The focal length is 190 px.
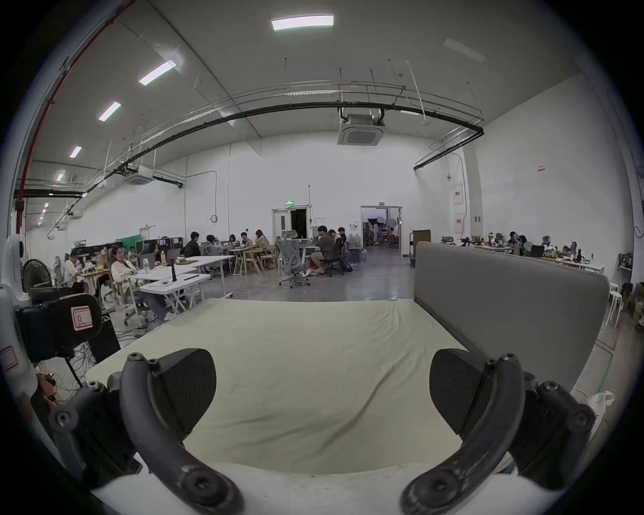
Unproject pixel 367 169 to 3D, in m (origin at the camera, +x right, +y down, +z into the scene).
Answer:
(1.820, -3.538, 7.031)

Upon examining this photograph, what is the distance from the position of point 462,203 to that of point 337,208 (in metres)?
5.19

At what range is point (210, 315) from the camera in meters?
1.31

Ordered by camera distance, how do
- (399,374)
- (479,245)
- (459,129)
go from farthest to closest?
(459,129) > (479,245) > (399,374)

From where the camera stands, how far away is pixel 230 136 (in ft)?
20.55

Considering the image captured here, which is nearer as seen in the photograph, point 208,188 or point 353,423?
point 353,423

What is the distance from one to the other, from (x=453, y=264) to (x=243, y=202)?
7874 millimetres

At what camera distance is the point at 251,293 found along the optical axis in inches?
137.77

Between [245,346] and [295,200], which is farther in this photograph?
[295,200]

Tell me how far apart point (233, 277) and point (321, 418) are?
5.00 meters

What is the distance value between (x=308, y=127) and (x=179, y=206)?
6.91 meters

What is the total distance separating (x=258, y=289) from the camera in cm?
379.0

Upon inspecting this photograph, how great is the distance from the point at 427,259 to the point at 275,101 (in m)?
6.04

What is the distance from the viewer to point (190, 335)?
0.98 metres

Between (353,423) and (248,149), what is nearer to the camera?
(353,423)

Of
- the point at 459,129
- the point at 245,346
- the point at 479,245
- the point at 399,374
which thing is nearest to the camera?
the point at 399,374

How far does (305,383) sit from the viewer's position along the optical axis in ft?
2.21

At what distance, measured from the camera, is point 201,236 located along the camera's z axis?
24.605ft

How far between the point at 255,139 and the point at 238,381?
7987 mm

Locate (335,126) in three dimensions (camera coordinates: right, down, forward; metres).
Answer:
(0.552, -5.183, 6.365)

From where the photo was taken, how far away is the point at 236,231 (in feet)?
24.45

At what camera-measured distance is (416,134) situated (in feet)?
20.96

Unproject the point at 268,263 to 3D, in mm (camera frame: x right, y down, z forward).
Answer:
(-1756, 178, 6149)
